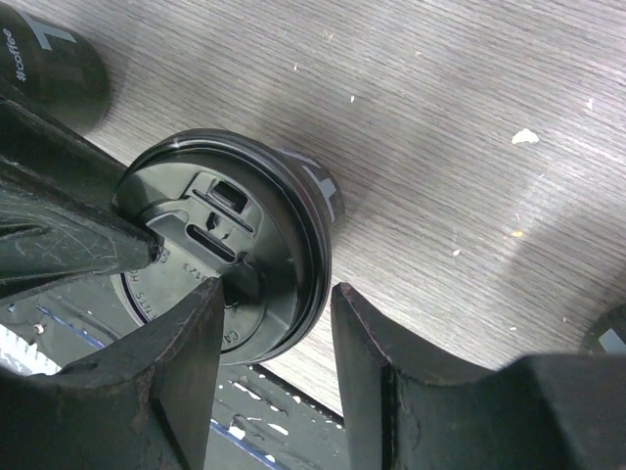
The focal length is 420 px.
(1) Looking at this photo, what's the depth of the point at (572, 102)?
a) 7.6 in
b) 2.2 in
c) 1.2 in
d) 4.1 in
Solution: a
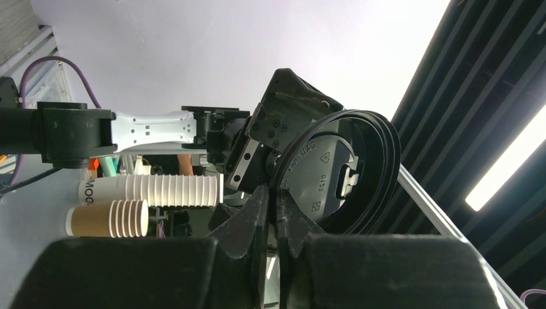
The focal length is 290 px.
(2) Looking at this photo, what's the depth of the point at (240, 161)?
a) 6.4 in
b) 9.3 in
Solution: b
